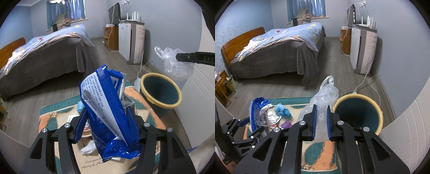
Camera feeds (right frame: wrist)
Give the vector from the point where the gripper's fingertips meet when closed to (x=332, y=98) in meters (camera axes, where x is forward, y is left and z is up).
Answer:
(0.009, -0.017, 0.018)

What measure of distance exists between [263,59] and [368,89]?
125.5 cm

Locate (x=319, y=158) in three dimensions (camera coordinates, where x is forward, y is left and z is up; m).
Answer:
(0.227, 0.005, -0.268)

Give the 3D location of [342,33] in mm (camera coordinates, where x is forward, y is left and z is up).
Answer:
(1234, -378, 998)

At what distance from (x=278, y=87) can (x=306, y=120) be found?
3.141 ft

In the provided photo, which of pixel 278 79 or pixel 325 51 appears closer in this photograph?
pixel 278 79

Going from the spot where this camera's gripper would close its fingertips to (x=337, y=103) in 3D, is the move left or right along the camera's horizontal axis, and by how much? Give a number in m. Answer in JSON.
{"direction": "right", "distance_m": 0.075}

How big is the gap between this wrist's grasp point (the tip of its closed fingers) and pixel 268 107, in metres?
0.139

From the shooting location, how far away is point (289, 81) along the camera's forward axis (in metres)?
0.961

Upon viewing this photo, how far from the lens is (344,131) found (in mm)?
65

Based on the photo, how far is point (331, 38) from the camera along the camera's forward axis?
8.649 feet

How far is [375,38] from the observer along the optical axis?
0.633 m

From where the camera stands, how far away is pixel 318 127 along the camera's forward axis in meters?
0.109

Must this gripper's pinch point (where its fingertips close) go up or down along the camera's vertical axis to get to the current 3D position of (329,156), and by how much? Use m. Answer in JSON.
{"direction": "down", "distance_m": 0.227}

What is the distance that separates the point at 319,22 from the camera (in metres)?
2.303

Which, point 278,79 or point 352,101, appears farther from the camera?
point 278,79

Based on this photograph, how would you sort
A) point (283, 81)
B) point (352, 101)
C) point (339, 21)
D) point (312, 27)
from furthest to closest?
point (339, 21) → point (312, 27) → point (283, 81) → point (352, 101)

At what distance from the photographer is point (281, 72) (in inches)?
33.81

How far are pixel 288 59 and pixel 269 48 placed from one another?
29.0 centimetres

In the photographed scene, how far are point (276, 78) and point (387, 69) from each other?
134.0 centimetres

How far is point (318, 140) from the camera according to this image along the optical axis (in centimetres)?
10.9

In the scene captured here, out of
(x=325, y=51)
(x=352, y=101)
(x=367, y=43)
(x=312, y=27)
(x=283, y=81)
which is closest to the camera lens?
(x=352, y=101)

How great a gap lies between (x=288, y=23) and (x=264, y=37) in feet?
4.985

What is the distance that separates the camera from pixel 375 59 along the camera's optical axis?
85.3cm

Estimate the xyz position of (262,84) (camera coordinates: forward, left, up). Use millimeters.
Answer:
(964, 835, 47)

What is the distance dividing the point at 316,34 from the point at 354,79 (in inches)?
31.02
